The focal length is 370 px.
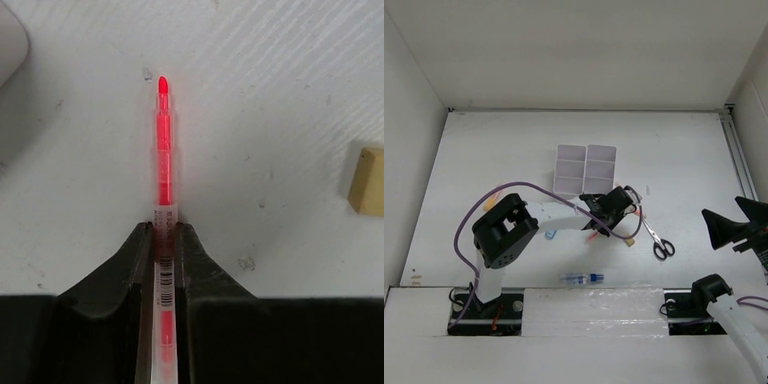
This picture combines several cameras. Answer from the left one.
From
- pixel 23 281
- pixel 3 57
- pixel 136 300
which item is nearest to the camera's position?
pixel 136 300

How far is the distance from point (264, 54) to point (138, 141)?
53mm

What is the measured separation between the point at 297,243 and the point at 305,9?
0.08 m

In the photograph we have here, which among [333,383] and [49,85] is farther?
[49,85]

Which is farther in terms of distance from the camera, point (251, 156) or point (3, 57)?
point (251, 156)

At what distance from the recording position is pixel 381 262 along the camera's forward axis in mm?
149

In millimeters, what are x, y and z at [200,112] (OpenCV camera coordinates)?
(3, -28, 132)

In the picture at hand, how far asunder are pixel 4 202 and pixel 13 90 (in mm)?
47

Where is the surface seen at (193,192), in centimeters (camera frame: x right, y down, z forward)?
(0.0, 0.0, 14.3)

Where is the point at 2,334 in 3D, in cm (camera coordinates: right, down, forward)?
(-1.6, 1.2, 3.2)

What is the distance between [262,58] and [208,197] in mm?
53

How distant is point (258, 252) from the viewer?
0.15 meters

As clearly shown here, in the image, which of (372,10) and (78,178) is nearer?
(372,10)

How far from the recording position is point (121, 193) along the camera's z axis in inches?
5.74

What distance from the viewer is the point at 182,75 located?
128 mm

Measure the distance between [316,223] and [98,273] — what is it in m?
0.09

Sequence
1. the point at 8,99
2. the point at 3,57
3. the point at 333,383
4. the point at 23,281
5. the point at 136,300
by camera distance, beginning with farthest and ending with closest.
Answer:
the point at 23,281 → the point at 8,99 → the point at 3,57 → the point at 136,300 → the point at 333,383

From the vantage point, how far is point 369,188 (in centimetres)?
12.7

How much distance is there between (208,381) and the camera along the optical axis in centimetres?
3.0

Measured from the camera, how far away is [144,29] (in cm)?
12.3

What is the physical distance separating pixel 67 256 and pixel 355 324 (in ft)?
0.47

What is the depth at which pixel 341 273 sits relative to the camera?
152mm

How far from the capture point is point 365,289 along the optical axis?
0.505ft
